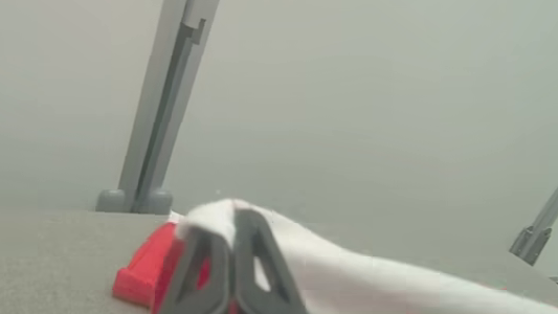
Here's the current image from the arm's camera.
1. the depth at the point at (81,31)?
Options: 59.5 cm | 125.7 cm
59.5 cm
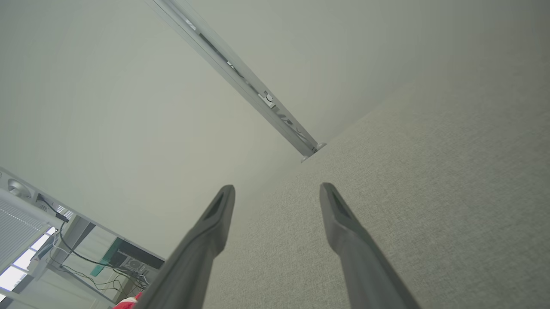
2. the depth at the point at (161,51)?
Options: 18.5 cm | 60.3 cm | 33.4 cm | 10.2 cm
60.3 cm
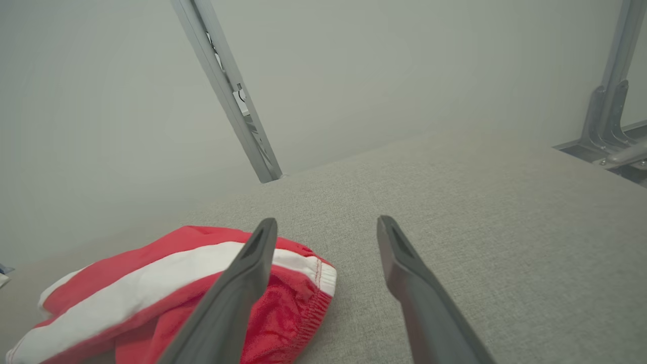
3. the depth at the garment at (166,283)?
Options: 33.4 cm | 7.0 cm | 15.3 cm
15.3 cm
